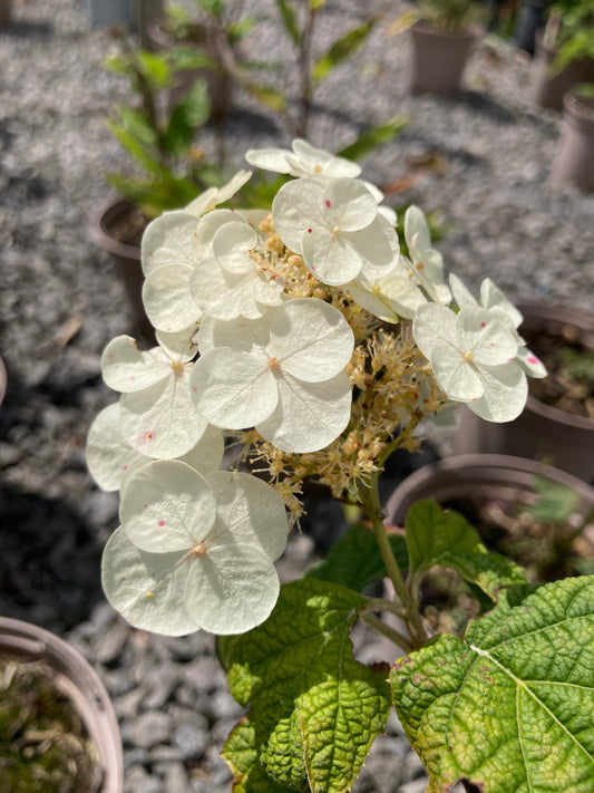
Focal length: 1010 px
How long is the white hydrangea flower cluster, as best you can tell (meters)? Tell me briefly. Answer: Taking its longest dimension, the white hydrangea flower cluster measures about 0.125 meters.
